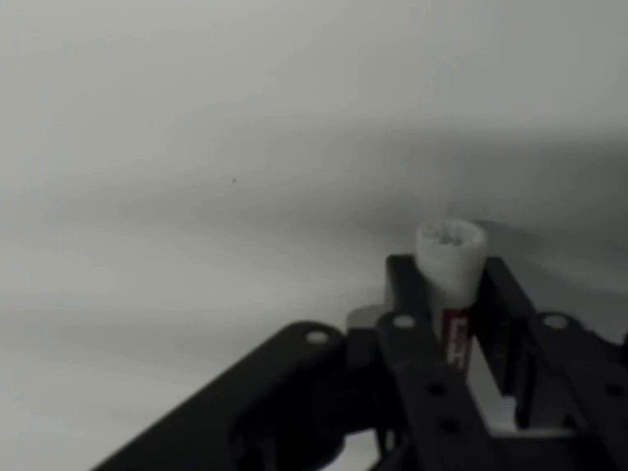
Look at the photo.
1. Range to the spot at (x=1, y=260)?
18.8 cm
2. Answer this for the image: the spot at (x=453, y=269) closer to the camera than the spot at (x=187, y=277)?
yes
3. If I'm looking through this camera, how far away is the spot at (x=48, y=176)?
17.7 cm
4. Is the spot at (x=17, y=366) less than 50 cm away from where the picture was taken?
yes
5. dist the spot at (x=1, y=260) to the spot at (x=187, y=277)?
5.8 cm
